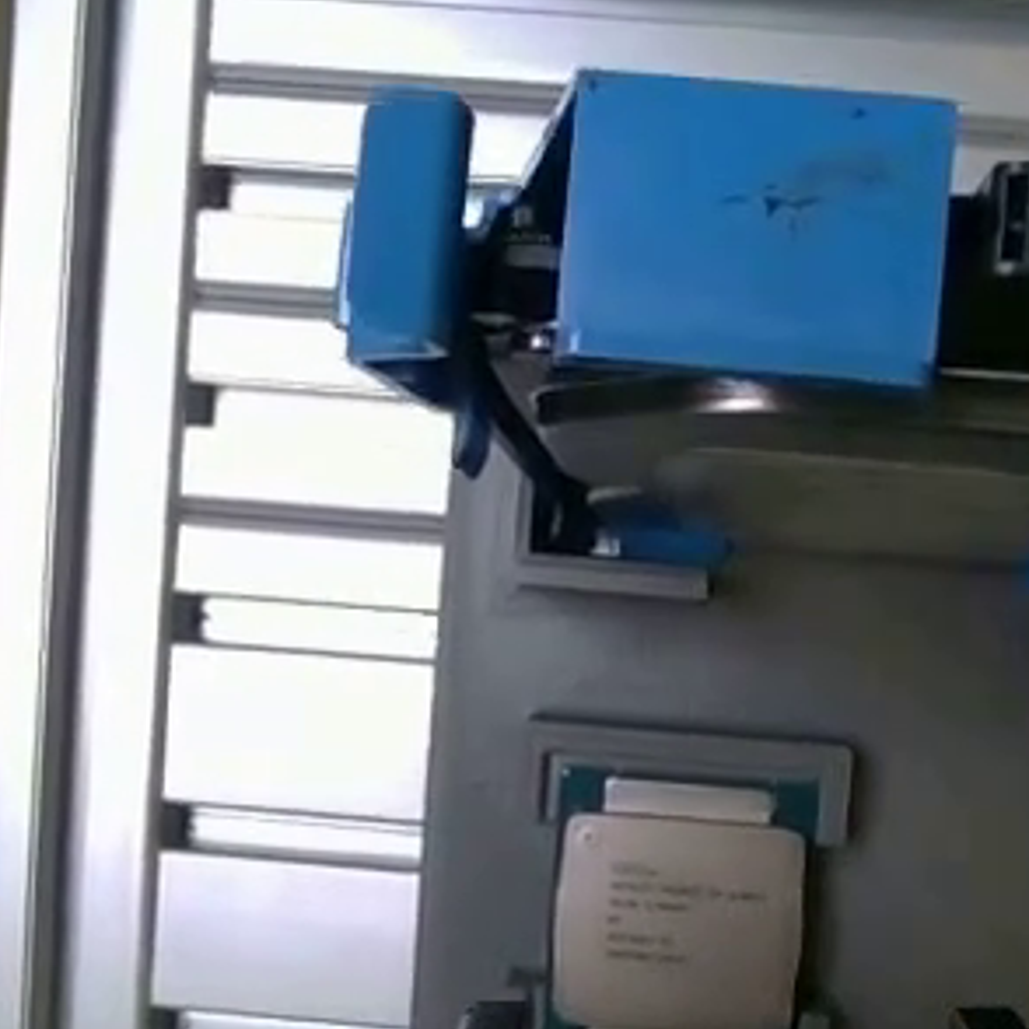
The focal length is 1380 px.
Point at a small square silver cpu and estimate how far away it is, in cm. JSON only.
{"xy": [677, 908], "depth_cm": 22.9}
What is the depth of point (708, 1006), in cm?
23.0
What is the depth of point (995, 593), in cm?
24.1
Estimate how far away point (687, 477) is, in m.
0.144
